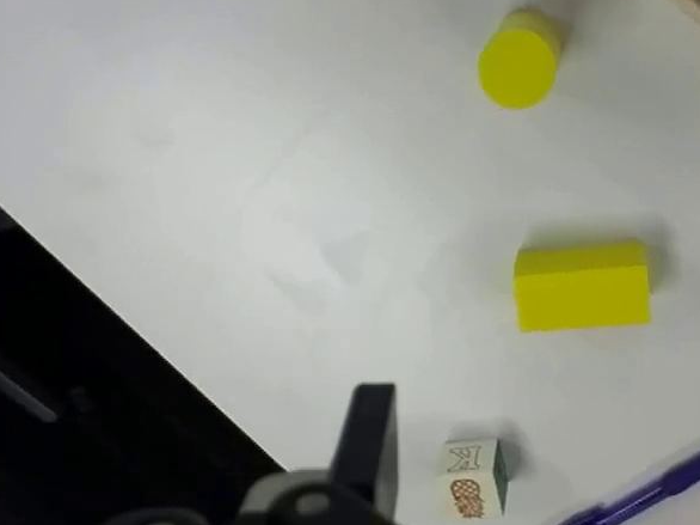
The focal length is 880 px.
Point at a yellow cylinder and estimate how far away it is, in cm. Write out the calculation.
Location: (520, 65)
Opposite edges: (491, 37), (553, 82)
Apparent size = sqrt((553 - 491)^2 + (82 - 37)^2) = 77 px
True size: about 2.8 cm
Distance = focal length * true size / apparent size = 880 * 2.8 / 77 = 32.0 cm
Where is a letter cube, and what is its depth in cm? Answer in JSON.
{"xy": [473, 478], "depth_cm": 43.0}
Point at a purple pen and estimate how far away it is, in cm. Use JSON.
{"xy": [632, 502], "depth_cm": 46.2}
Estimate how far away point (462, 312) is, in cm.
43.1
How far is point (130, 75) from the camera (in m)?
0.40
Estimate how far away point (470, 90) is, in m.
0.39
